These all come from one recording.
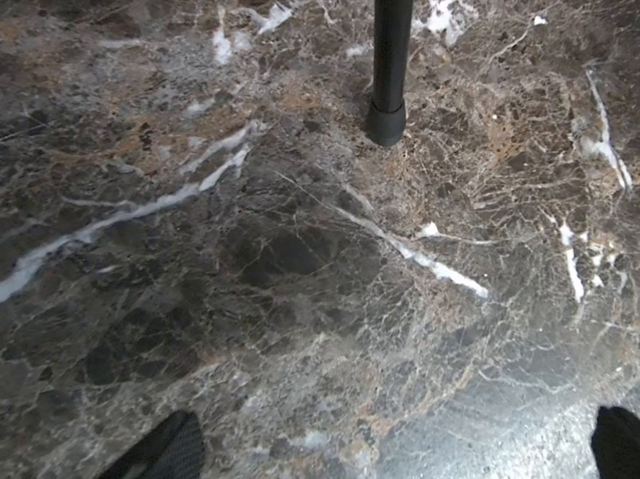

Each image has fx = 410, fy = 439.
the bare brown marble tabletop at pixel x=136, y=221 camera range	18 cm
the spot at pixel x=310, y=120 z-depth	20 cm
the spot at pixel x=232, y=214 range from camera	19 cm
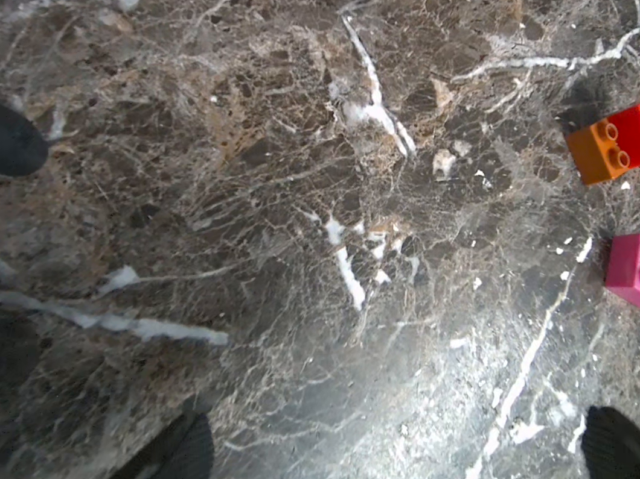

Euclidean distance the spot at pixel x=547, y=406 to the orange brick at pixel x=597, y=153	13 cm
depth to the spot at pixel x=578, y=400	21 cm
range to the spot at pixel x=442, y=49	20 cm
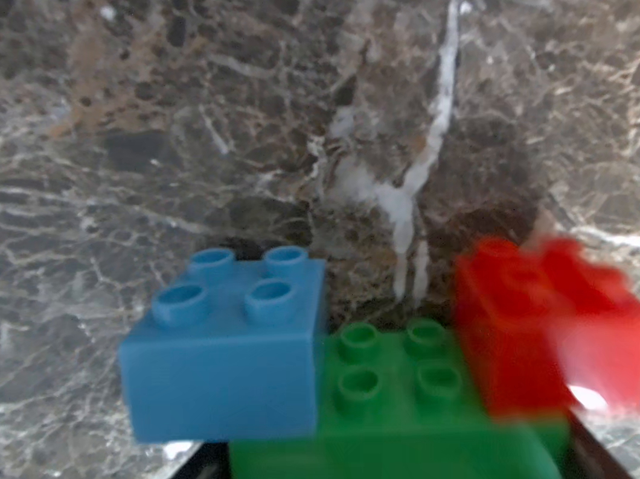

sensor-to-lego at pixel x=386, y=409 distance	8 cm
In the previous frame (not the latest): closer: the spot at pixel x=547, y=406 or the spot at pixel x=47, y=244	the spot at pixel x=47, y=244
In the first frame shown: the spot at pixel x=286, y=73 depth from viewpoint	20 cm
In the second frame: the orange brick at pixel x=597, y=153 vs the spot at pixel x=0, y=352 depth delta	5 cm
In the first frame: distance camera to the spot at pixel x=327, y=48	20 cm
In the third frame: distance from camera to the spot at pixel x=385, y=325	11 cm
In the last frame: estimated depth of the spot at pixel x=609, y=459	7 cm
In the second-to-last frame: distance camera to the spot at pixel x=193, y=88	17 cm
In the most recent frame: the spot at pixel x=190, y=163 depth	10 cm
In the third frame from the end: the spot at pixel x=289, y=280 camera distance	19 cm
